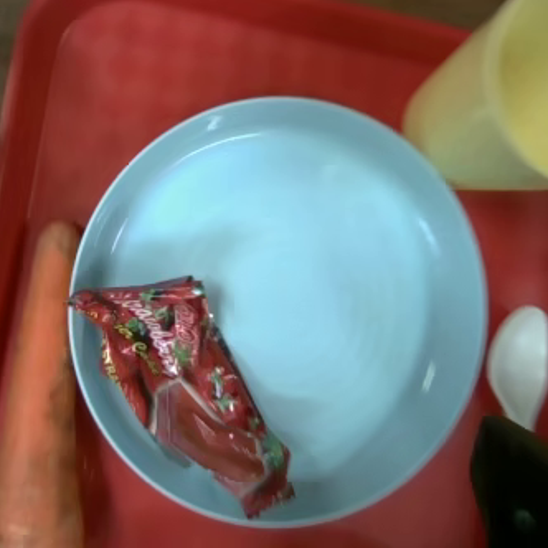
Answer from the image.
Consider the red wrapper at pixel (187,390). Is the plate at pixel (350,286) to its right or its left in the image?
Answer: right
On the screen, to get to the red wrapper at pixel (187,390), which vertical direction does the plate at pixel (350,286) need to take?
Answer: down
